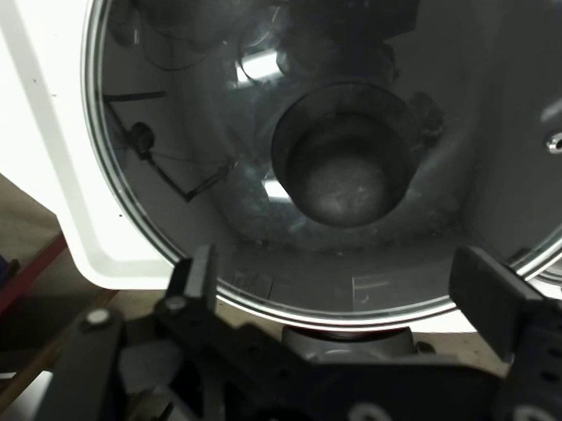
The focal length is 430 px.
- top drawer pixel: not found
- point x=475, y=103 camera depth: 30.2 cm
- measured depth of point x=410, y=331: 32.9 cm
